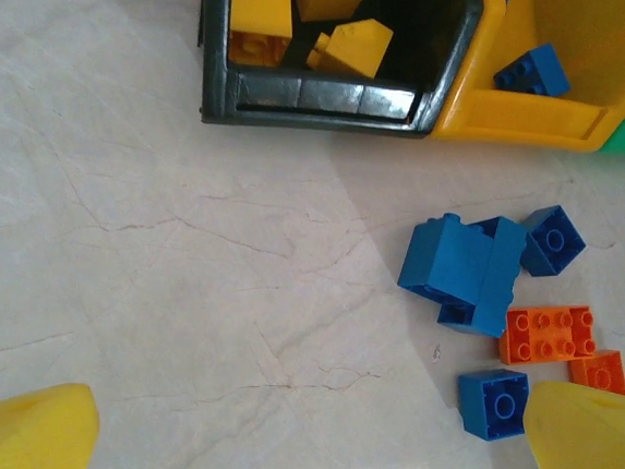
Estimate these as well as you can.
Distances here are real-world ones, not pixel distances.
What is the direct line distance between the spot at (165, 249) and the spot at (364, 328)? Close to 11.4 centimeters.
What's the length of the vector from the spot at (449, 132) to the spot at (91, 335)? Somewhere around 20.8 centimeters.
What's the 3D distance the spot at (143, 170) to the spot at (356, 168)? Around 11.6 centimeters, point to point.
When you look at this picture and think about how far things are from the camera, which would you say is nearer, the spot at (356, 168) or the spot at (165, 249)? The nearer one is the spot at (165, 249).
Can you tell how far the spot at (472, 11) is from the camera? 19.2 centimeters from the camera.
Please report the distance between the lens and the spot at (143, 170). 21.4 centimeters from the camera.
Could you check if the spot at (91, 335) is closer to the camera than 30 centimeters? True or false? true
